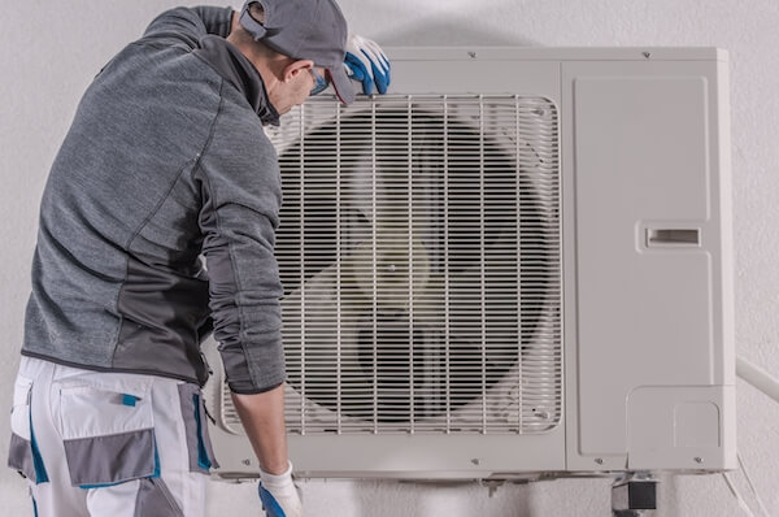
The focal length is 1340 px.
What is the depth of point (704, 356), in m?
2.52
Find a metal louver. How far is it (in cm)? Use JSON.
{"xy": [421, 266], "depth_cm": 252.6}
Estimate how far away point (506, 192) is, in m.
2.54
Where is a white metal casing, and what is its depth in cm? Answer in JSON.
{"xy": [604, 270], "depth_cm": 253.8}
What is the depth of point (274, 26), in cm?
226.9
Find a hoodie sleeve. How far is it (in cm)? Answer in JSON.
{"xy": [244, 251], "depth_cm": 221.1}
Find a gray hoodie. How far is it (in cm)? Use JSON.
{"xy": [165, 216], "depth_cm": 222.1}
